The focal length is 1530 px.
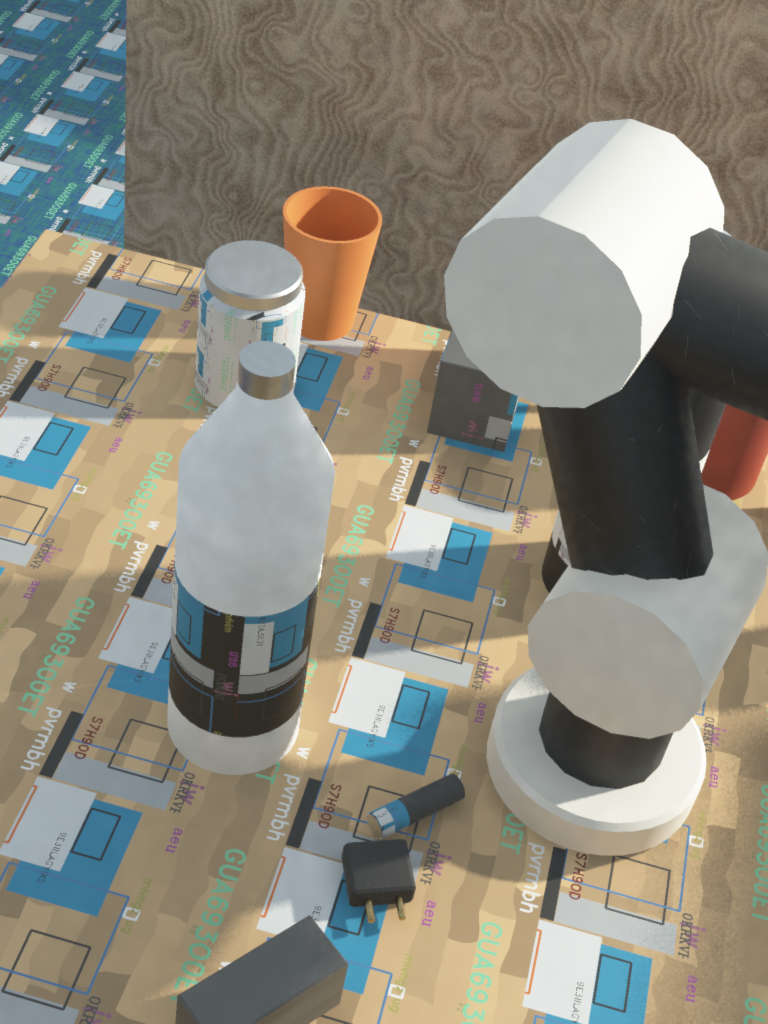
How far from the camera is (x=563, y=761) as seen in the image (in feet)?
3.222

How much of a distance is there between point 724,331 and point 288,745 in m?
0.408

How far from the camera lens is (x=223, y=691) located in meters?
0.936

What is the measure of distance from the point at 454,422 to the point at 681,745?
353 mm

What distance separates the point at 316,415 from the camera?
125.9cm

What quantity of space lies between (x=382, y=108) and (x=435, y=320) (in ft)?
0.816

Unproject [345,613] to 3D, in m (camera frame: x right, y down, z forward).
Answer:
(-0.028, 0.073, 1.107)

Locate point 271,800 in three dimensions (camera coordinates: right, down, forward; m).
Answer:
(-0.072, 0.185, 0.984)

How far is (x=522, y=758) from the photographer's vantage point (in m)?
0.990

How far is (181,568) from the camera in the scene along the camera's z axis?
0.892 m

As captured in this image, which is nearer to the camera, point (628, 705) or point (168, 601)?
point (628, 705)

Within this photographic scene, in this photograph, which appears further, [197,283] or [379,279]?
[379,279]

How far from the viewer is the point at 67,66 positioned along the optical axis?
10.771 ft

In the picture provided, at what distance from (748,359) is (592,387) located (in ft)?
0.285

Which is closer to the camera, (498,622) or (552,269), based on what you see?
(552,269)

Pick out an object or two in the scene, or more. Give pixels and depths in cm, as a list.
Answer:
- plug [378, 875]: 93.3 cm
- bottle [247, 570]: 86.0 cm

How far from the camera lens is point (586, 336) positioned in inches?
29.76

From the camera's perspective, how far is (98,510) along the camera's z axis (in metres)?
1.150
